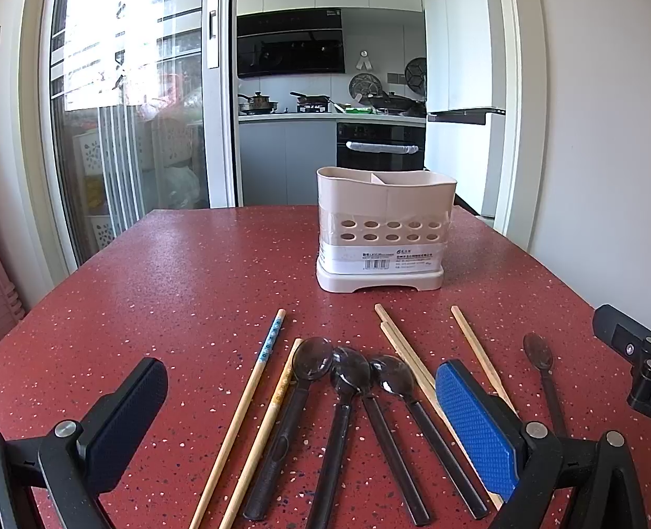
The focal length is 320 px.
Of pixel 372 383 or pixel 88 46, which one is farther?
pixel 88 46

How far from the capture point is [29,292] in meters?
0.917

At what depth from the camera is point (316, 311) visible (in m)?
0.337

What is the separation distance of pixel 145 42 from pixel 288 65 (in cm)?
191.4

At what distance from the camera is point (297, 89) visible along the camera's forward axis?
2314 millimetres

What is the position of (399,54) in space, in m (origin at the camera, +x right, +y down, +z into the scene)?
(0.614, -1.645, 2.102)

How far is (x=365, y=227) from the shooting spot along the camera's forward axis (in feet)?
1.121

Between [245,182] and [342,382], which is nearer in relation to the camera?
[342,382]

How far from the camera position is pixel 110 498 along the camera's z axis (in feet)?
0.418

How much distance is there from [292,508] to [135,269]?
1.313 ft

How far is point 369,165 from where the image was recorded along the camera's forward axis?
204.8 centimetres

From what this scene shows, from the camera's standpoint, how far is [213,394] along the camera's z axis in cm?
22.6

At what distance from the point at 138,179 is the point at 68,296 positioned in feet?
1.807

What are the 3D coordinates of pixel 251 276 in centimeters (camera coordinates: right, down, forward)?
(-9.5, 1.5, 40.6)

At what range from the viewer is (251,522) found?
0.135m

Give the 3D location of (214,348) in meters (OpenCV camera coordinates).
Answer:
(-0.101, 0.077, 0.277)

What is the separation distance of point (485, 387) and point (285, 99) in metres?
2.596

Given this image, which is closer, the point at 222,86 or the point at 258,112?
the point at 222,86

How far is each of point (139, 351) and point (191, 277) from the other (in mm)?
153

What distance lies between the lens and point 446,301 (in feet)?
1.175

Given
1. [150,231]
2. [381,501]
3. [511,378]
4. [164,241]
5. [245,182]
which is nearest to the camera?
[381,501]

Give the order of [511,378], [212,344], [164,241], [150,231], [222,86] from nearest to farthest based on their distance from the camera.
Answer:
1. [511,378]
2. [212,344]
3. [164,241]
4. [150,231]
5. [222,86]

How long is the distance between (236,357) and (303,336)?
0.216 ft
